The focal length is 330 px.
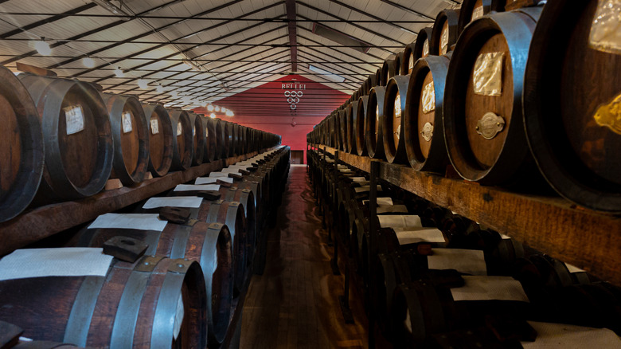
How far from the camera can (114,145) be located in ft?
6.36

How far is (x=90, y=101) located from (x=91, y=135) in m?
0.17

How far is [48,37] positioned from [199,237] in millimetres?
11789

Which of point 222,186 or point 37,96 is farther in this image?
point 222,186

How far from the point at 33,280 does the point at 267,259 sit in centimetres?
399

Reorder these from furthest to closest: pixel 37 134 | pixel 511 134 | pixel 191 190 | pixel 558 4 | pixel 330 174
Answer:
pixel 330 174 → pixel 191 190 → pixel 37 134 → pixel 511 134 → pixel 558 4

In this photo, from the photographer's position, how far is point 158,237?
1.72 m

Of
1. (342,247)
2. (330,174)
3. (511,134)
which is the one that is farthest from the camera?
(330,174)

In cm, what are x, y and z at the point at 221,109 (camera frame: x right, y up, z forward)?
(-684, 500, 2561)

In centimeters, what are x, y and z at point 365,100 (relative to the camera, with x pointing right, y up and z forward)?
(45, 60, 270)

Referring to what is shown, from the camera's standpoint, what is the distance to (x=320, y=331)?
10.5ft

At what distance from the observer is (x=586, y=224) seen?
0.63 meters

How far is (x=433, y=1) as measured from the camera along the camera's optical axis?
8195mm

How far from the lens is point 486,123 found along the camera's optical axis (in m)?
0.98

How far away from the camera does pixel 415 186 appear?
1579 millimetres

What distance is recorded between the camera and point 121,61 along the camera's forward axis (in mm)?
13562

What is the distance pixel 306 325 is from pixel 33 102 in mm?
2878

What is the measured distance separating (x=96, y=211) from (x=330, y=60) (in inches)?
672

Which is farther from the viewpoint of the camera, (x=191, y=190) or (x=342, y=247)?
(x=342, y=247)

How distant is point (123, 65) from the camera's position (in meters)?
14.2

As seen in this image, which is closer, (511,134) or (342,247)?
(511,134)

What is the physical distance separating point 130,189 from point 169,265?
1.02 m

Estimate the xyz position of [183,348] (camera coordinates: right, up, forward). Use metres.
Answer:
(-0.58, -0.79, 1.51)
